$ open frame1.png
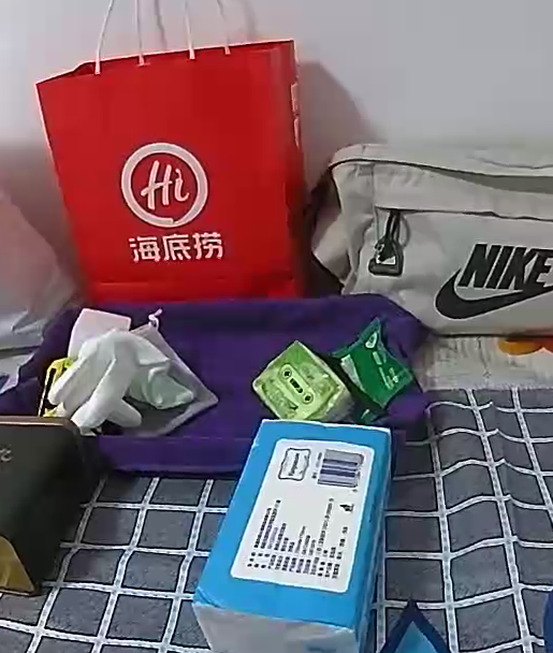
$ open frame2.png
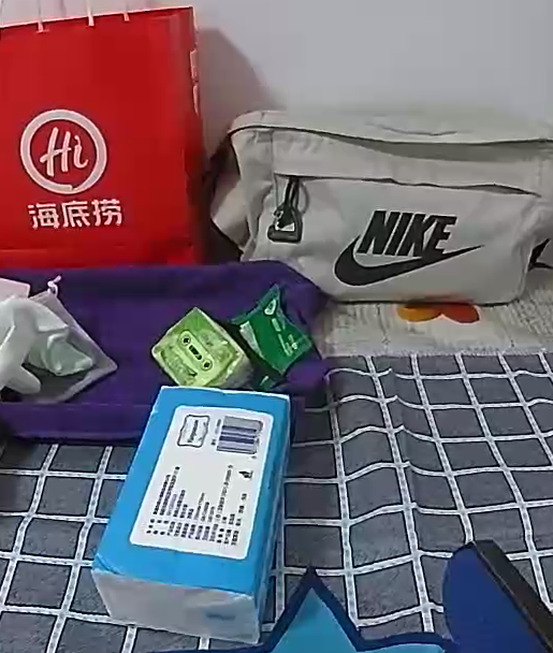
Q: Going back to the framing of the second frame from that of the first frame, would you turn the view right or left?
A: right
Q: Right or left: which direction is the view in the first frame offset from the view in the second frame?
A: left
